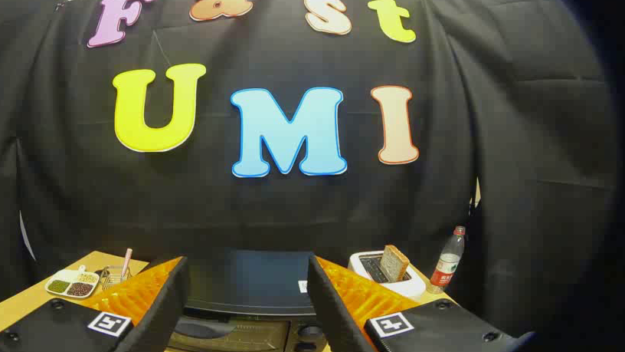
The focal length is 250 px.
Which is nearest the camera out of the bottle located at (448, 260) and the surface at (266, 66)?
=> bottle located at (448, 260)
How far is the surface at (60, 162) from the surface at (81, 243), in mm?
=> 342
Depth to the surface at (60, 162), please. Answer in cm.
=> 48.4
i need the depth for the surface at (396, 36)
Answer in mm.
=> 816
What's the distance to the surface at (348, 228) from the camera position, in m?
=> 0.820
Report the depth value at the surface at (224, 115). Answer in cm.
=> 68.2
